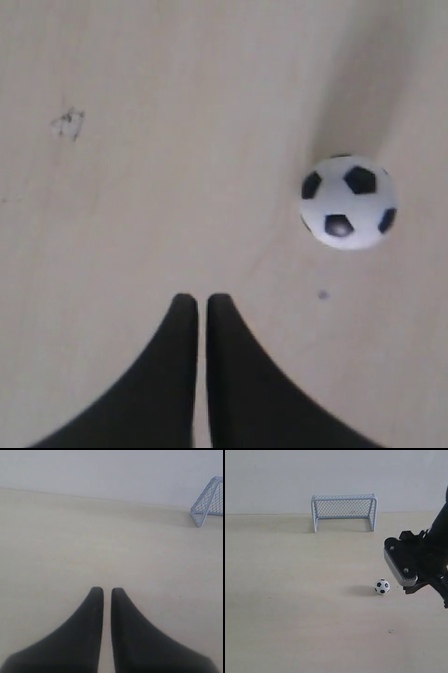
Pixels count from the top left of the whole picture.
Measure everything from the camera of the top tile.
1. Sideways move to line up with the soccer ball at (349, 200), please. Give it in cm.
4.9 centimetres to the right
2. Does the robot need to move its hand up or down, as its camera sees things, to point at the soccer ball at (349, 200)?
up
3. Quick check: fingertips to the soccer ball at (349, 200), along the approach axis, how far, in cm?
4.7 centimetres
